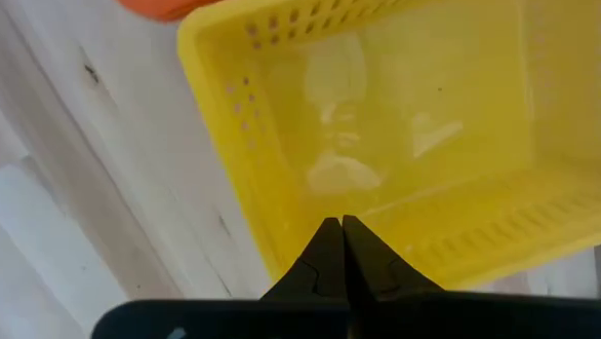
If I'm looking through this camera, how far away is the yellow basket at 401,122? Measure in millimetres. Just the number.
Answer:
209
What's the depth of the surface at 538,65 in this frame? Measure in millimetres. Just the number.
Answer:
202
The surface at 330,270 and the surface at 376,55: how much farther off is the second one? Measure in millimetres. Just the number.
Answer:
126
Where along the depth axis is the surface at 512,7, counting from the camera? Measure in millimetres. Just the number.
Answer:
195
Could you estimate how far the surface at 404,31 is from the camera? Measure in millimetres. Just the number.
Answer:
192
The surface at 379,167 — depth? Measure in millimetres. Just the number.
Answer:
216
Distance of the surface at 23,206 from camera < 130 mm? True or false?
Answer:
false
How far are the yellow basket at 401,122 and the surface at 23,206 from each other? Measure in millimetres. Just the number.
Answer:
253
